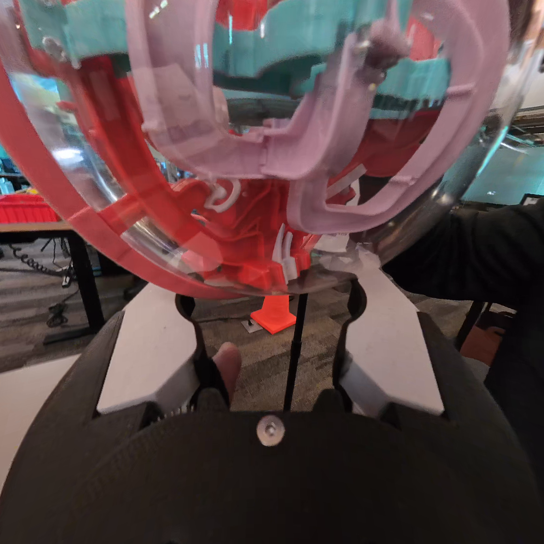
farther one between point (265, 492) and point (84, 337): point (84, 337)
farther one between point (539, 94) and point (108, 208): point (539, 94)
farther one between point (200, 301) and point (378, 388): point (200, 301)
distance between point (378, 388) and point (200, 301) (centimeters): 217
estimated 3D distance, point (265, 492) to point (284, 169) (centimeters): 6
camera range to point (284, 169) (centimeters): 5
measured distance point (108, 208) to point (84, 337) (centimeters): 198
